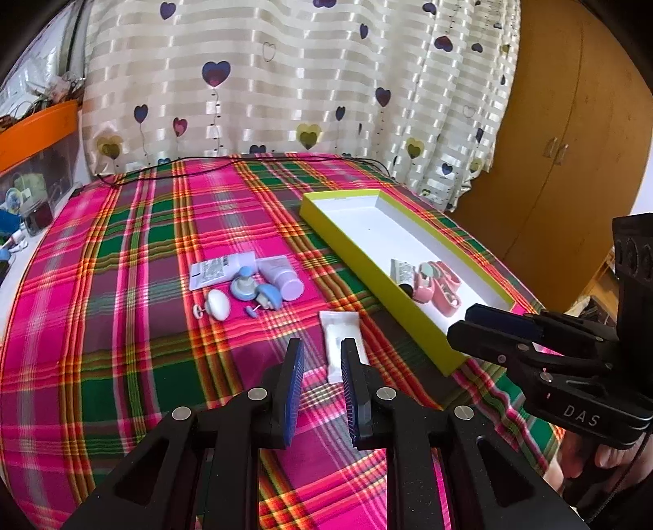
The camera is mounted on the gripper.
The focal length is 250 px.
The z-distance from the camera to pixel (x=451, y=420) is 6.3 cm.
distance from pixel (x=451, y=420) to pixel (x=247, y=151) is roughly 64.6 cm
Pixel (x=407, y=209) is farther from the camera than pixel (x=290, y=244) by 6.9 cm.
In this image, the depth of pixel (x=333, y=349) is roughly 19.7 cm.
Checking pixel (x=247, y=151) against pixel (x=351, y=283), the one with less depth is pixel (x=351, y=283).
From the viewpoint of this photo, pixel (x=457, y=274) is 32.0 cm away.
Measured in 3D, the distance from pixel (x=407, y=209) to pixel (x=333, y=349) is 26.6 cm.
